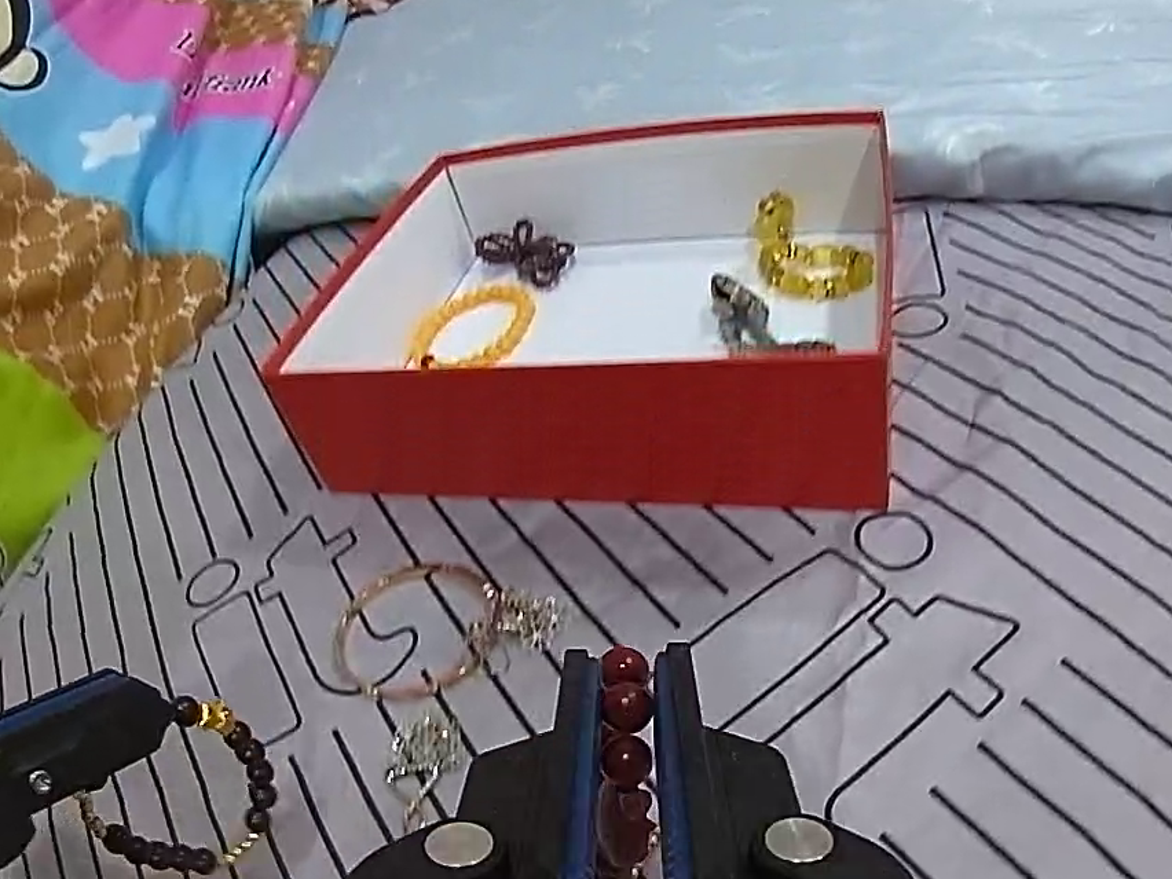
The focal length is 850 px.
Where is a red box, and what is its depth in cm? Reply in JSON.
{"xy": [621, 396], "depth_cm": 26.5}
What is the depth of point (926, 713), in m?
0.22
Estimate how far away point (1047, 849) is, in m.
0.19
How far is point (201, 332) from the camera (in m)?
0.51
